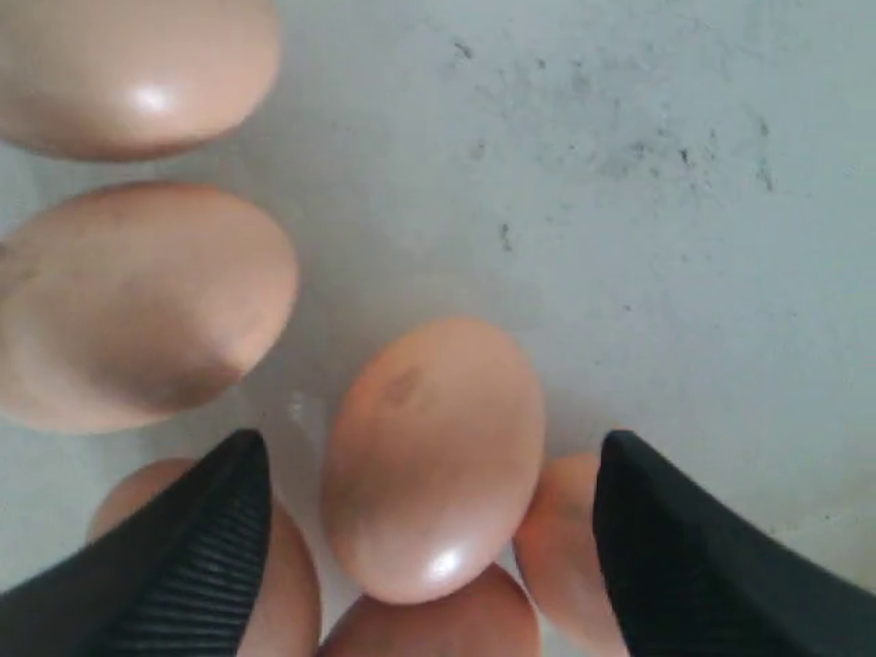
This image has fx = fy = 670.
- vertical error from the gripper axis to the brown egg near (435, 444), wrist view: 0.6 cm up
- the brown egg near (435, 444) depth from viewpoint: 12.0 cm
